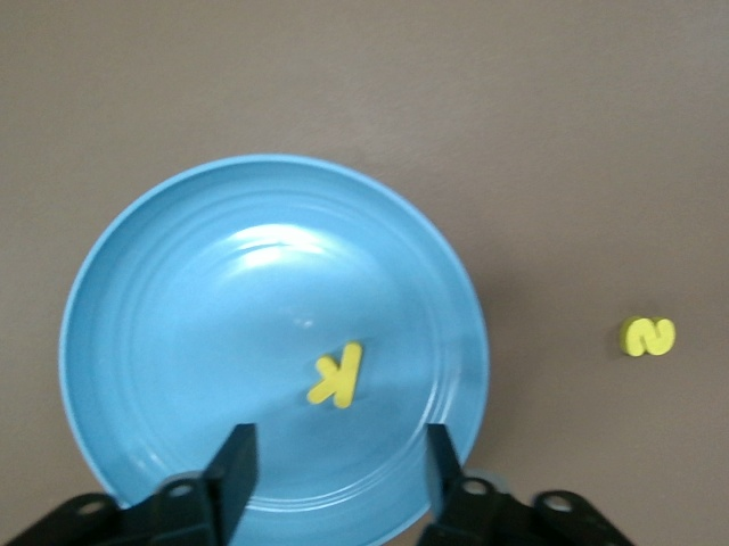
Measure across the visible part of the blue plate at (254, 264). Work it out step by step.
Real span ≈ 19.5 cm
Edges: (60, 350), (486, 350)
Apparent span = 486 - 60 = 426 px
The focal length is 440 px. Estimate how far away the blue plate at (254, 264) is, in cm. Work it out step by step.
Distance = focal length × real span / apparent span = 440 × 19.5 / 426 = 20.1 cm
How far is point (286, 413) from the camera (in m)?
0.224
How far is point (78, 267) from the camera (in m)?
0.223
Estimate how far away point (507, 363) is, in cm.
23.1
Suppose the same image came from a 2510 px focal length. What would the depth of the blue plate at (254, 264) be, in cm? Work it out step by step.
Distance = focal length × real span / apparent span = 2510 × 19.5 / 426 = 114.9 cm
